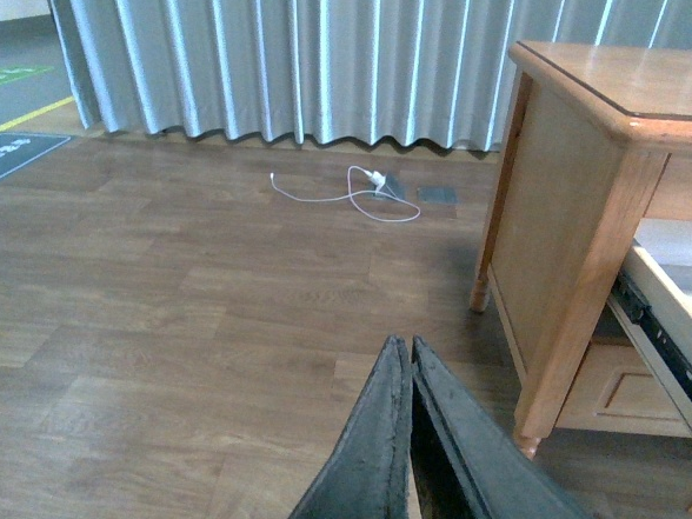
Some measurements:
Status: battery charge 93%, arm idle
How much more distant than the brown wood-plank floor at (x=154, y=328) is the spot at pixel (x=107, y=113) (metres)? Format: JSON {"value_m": 0.871}
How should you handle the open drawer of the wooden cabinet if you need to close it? Push its front gently and straight in.
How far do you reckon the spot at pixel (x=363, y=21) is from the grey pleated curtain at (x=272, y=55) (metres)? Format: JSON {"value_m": 0.330}
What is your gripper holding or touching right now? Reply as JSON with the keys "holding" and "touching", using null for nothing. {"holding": null, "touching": null}
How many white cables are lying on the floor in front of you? There is one white cable on the floor.
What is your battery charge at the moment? My battery charge is 93%.
